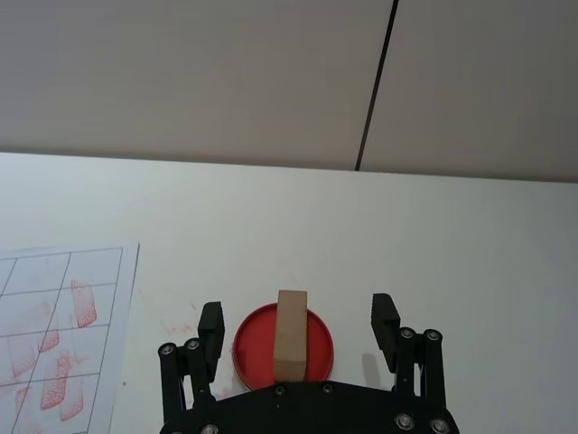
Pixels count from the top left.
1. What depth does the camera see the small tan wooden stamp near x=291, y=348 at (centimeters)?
20
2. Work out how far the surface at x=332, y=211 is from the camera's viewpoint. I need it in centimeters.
33
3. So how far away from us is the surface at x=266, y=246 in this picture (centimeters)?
31
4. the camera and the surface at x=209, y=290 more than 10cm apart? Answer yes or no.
Yes.
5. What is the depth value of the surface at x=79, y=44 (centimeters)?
29
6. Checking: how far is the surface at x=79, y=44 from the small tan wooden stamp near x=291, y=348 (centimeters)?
29
